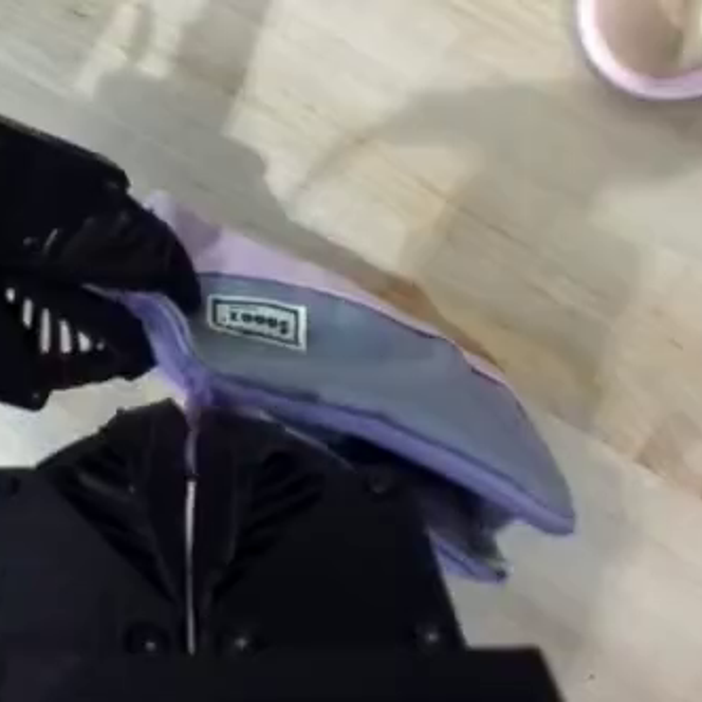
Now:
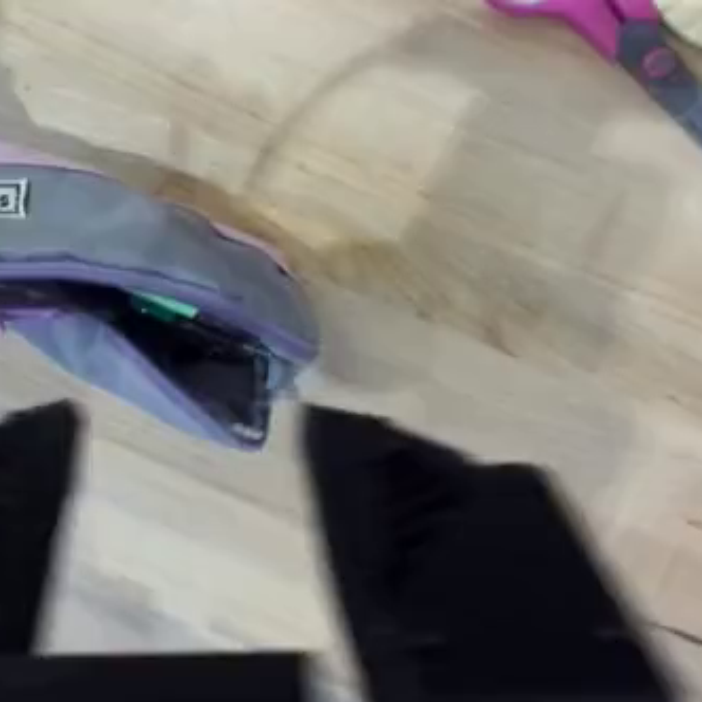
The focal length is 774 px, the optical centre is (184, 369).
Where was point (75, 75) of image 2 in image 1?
[316, 164]
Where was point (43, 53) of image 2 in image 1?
[286, 138]
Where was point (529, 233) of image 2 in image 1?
out of view
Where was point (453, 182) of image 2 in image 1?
out of view
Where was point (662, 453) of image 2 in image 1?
out of view
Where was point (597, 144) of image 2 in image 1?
out of view
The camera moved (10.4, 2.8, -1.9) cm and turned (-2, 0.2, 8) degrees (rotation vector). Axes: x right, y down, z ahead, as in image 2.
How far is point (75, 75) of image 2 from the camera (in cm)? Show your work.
In image 1: (316, 164)
Lens distortion: small
With the camera's turn undone = (316, 164) rotated by (2, -0.2, -8) degrees = (283, 119)
Parallax in x = 283 - 75 = 208 px
Pixels from centre = 283 - 184 = 99 px
Depth = (focal length · move right - pixels from centre · move ahead) / parallax = (774 · 10.4 - 99 · (-1.9)) / 208 = (8049.6 - (-188.1)) / 208 = 8237.7 / 208 = 39.6 cm
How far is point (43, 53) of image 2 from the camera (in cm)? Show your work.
In image 1: (286, 138)
Lens distortion: small
With the camera's turn undone = (286, 138) rotated by (2, -0.2, -8) degrees = (249, 96)
Parallax in x = 249 - 43 = 206 px
Pixels from centre = 249 - 184 = 65 px
Depth = (focal length · move right - pixels from centre · move ahead) / parallax = (774 · 10.4 - 65 · (-1.9)) / 206 = (8049.6 - (-123.5)) / 206 = 8173.1 / 206 = 39.7 cm
